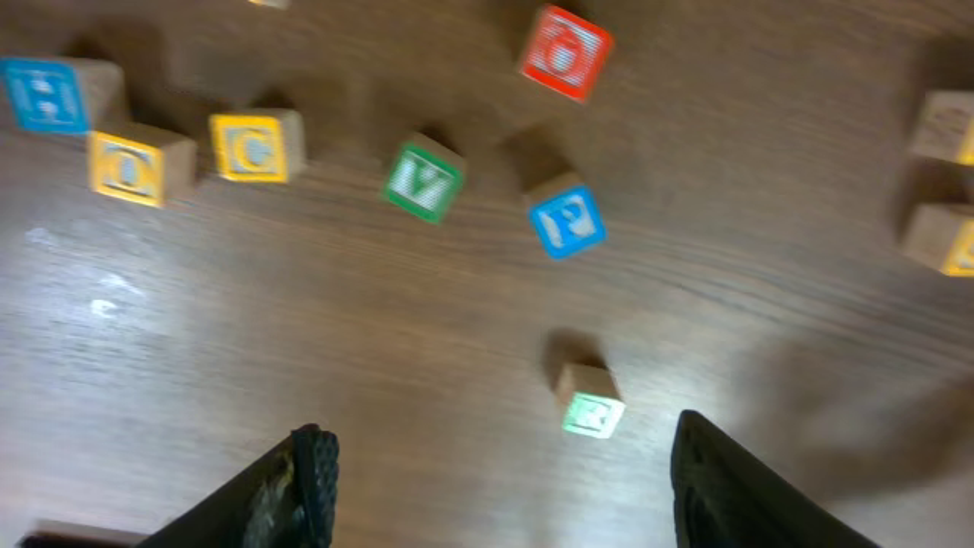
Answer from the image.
**Turn the picture upside down. Is the blue-faced cube at pixel column 66, row 92 now to the right or left of the green-faced cube at pixel column 428, row 174?**
right

**To drag the wooden cube at pixel column 140, row 154 toward the middle of the image, which side of it do you hold, right or left?**
right

**If the green-faced cube at pixel column 428, row 174 were slid straight toward the blue-faced cube at pixel column 66, row 92, would it move left or right across the image?**
left

**If this image were rotated 180 degrees, which side of the wooden cube at pixel column 140, row 154 would the gripper be on, right or left?**
left

